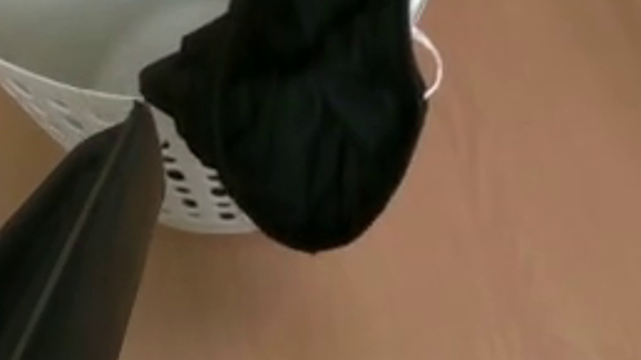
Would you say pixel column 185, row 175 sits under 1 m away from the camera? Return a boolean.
True
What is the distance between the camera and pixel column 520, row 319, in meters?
0.820
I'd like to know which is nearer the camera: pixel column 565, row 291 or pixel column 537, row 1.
pixel column 565, row 291
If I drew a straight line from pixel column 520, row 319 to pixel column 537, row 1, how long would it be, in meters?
0.410
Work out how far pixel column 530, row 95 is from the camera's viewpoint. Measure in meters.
0.934
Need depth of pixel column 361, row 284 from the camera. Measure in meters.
0.839
